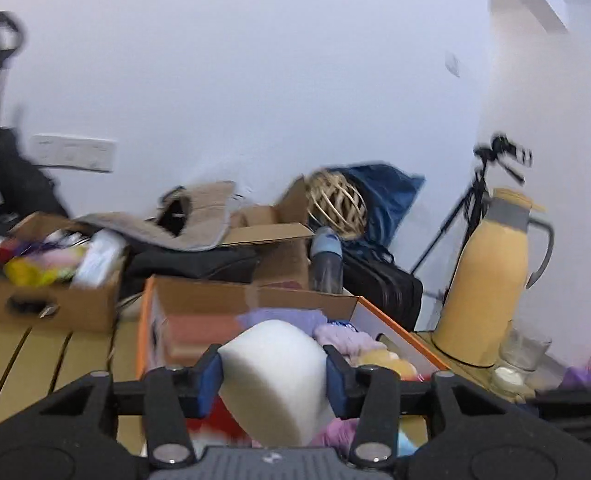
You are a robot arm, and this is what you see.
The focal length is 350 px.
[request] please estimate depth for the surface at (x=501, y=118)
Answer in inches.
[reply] 72.3 inches
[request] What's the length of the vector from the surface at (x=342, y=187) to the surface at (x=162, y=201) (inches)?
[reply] 19.9 inches
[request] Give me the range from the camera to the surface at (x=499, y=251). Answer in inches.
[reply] 20.1 inches
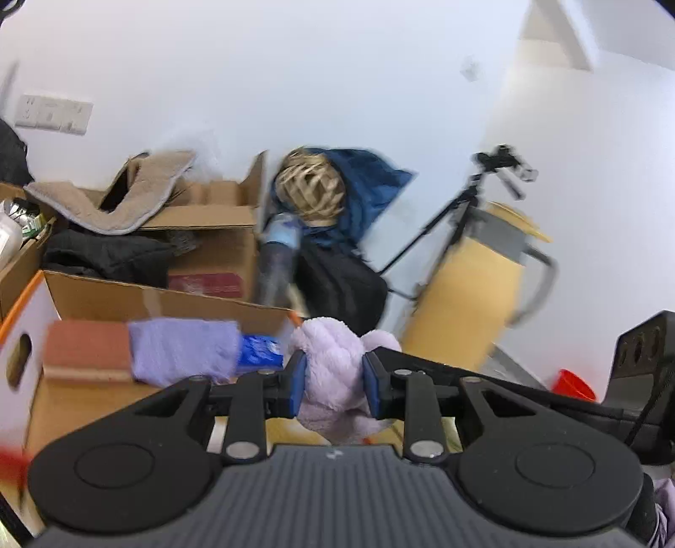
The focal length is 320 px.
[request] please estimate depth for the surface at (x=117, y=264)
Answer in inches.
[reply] 12.9 inches
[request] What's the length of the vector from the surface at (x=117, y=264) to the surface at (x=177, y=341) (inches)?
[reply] 5.5 inches
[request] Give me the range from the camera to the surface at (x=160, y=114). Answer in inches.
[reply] 25.6 inches
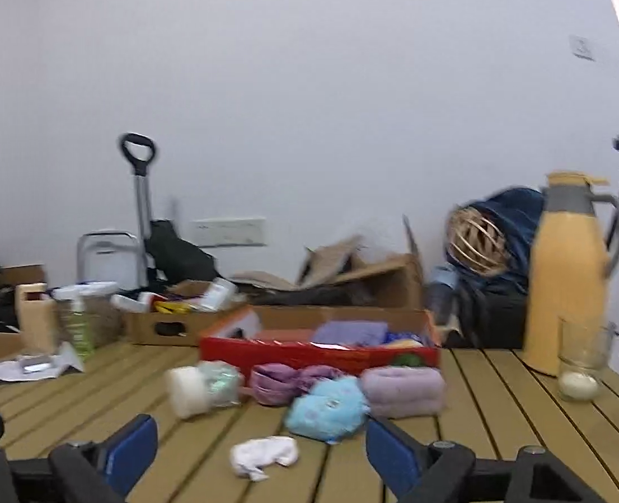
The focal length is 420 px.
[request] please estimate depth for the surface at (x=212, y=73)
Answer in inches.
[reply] 53.6 inches
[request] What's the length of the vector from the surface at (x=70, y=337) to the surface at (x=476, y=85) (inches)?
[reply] 53.2 inches
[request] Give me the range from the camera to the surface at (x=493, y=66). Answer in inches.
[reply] 47.4 inches
